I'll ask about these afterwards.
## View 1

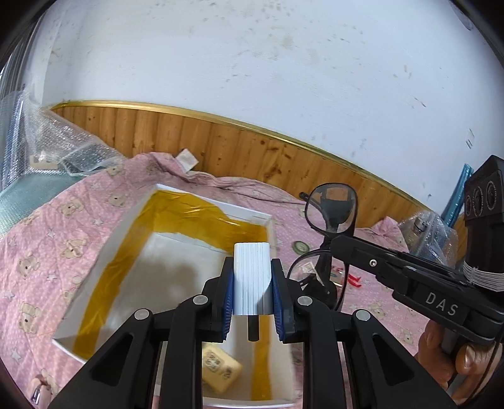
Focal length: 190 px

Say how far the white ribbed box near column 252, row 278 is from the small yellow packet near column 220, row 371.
190 mm

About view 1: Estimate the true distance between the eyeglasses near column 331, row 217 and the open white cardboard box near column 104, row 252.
254 mm

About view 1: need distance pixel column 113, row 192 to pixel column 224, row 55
497 mm

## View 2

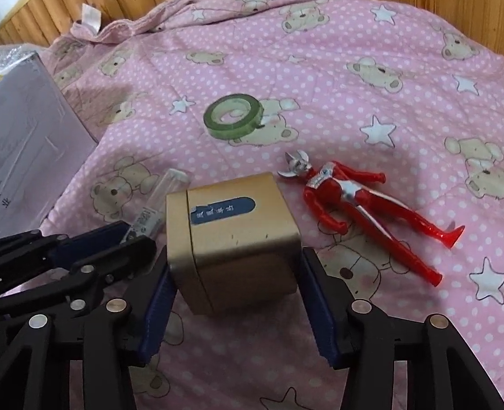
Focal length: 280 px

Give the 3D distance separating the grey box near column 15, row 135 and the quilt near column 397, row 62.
352 mm

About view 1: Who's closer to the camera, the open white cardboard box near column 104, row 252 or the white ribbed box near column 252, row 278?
The white ribbed box

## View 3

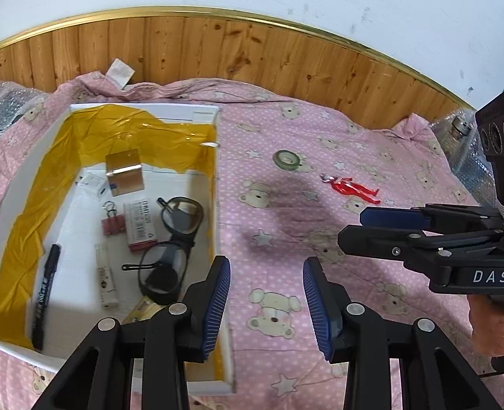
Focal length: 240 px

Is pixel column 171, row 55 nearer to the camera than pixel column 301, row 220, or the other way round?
Pixel column 301, row 220

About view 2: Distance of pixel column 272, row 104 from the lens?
221 mm

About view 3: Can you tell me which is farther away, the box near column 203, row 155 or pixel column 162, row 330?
The box near column 203, row 155

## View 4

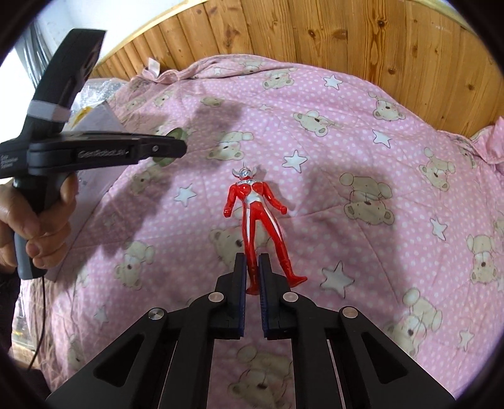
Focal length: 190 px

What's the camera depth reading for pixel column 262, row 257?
115 mm

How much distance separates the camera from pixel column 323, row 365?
42 mm

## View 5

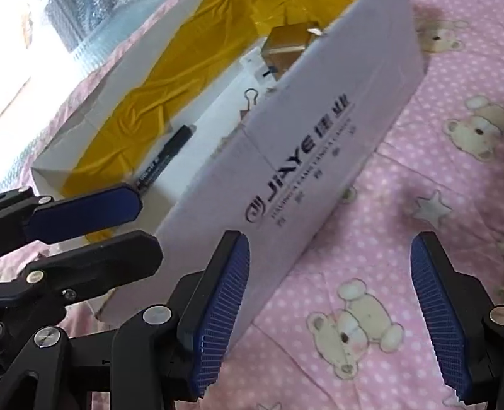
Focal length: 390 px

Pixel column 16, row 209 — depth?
167 mm

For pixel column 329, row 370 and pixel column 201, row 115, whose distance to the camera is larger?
Pixel column 201, row 115

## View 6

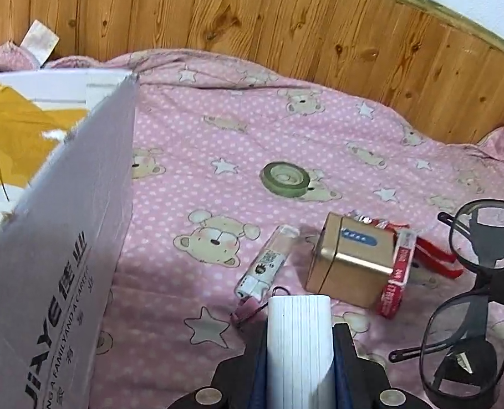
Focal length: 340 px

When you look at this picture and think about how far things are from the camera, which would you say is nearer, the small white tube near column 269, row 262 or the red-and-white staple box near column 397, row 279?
The red-and-white staple box

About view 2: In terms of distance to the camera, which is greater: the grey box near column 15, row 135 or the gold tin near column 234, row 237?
The grey box

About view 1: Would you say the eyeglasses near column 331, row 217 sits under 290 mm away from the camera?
Yes

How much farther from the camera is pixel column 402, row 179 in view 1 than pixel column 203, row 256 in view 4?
429 mm

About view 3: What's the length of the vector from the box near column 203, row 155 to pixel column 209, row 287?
284 mm

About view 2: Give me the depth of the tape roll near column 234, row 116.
216 mm

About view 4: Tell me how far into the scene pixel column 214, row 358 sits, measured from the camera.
122 mm

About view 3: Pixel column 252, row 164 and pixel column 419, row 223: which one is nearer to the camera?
Pixel column 419, row 223

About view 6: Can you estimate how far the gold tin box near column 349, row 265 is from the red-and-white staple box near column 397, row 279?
36 mm

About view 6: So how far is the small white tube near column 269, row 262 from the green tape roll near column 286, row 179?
121 mm

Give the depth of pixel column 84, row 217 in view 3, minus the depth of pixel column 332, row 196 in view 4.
105 mm

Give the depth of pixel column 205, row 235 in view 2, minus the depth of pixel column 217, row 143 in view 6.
-277 mm

